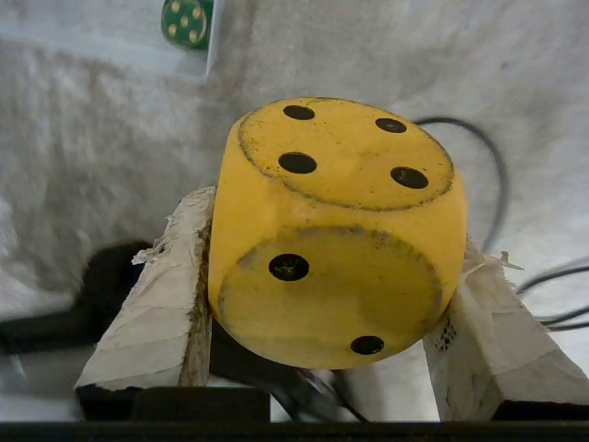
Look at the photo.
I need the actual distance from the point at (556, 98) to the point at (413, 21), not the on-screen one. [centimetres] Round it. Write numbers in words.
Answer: nineteen centimetres
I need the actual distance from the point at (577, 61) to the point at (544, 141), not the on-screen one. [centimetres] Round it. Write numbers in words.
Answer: nine centimetres
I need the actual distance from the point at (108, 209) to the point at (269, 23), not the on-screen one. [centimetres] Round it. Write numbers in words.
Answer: thirty-five centimetres
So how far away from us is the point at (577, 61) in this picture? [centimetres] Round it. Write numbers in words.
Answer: forty-four centimetres
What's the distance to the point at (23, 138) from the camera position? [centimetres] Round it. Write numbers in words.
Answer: fifty-three centimetres
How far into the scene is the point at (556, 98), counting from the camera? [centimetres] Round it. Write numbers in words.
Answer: forty-six centimetres
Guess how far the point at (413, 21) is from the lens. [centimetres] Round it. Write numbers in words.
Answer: forty-three centimetres
